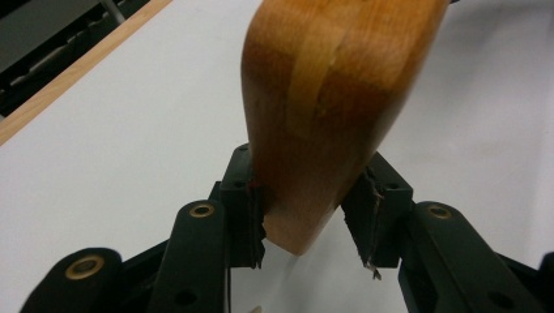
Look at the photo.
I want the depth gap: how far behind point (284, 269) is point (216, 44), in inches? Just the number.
5.5
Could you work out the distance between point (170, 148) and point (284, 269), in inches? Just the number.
5.1
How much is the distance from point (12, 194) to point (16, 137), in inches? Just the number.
3.1
